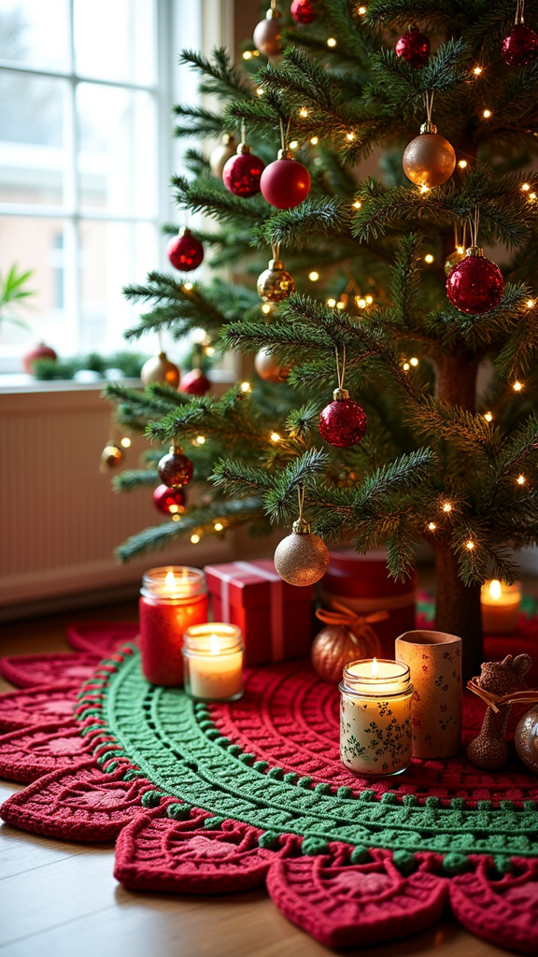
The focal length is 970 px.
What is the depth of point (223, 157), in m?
1.871
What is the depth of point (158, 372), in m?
2.059
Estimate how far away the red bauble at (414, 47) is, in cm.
155.6
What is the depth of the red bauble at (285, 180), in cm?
150.5
